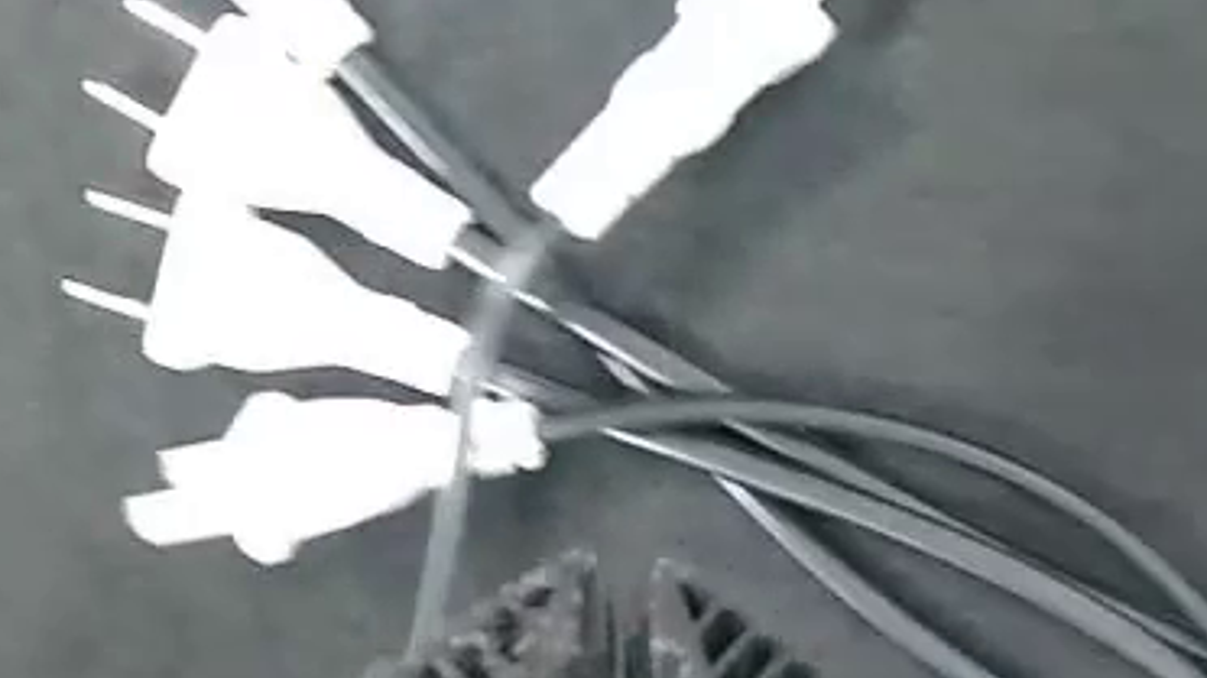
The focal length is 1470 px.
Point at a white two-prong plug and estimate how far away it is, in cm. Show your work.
Position in the image: (254, 134)
Endpoints: (260, 207), (303, 68)
Size in pixels = √((303 - 260)² + (207 - 68)²) = 145 px
Physical size ≈ 1.9 cm
Depth = focal length · physical size / size in pixels = 1470 · 1.9 / 145 = 19.3 cm
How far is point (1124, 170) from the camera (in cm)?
18.9
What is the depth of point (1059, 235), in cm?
19.1
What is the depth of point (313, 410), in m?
0.194
